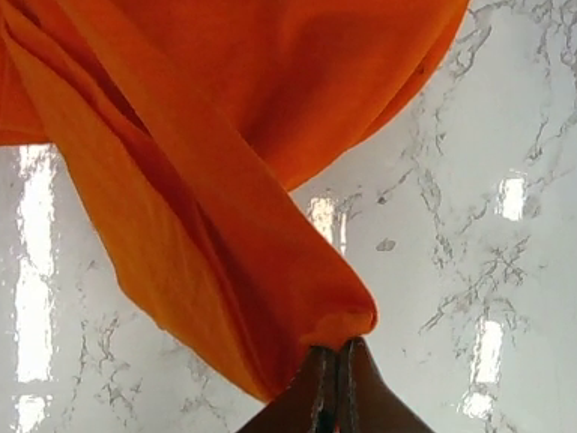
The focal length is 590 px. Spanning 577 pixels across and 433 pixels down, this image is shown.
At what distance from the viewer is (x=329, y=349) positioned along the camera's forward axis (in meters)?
0.131

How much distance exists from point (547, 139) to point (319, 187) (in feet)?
0.452

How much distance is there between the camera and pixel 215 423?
303 millimetres

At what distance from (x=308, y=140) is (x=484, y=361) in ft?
0.578

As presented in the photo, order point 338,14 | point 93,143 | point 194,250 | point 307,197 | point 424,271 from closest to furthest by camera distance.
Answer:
point 194,250, point 93,143, point 338,14, point 307,197, point 424,271

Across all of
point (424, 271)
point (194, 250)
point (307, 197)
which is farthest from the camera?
point (424, 271)

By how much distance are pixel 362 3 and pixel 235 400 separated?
203 mm

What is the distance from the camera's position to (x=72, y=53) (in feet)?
0.812

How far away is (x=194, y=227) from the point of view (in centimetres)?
22.6

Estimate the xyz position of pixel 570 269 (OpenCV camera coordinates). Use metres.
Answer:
(0.172, 0.032, 0.344)

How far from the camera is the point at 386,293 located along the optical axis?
31.7cm

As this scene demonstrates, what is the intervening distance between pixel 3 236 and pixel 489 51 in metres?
0.255

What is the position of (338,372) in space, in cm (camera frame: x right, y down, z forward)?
(1.0, 3.1, 11.6)

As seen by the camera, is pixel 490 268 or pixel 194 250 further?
pixel 490 268

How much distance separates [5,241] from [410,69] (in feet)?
0.648

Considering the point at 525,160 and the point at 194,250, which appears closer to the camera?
the point at 194,250

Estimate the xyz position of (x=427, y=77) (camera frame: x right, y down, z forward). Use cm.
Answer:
(6.9, -6.9, 29.5)

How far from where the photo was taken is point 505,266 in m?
0.332

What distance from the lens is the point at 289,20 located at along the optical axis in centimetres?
27.0

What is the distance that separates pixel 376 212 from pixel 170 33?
0.427ft

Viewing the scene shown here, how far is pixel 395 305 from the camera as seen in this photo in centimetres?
31.9

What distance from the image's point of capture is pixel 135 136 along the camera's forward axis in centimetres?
23.8

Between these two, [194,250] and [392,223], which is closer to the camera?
[194,250]
